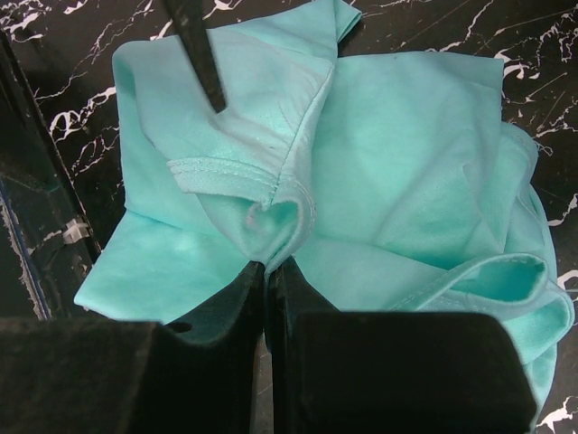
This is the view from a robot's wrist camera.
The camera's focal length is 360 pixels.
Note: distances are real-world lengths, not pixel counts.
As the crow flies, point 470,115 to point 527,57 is 9cm.
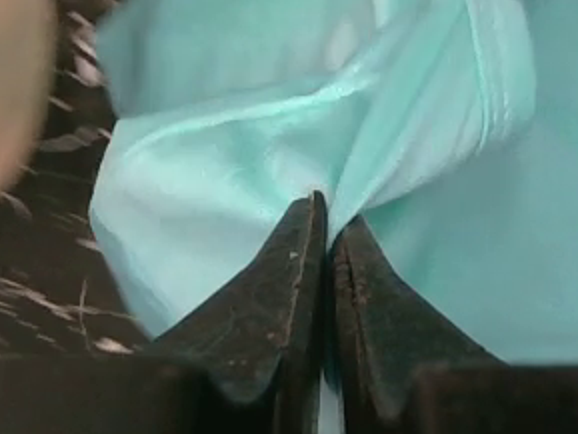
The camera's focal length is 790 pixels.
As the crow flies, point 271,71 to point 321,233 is 20cm.
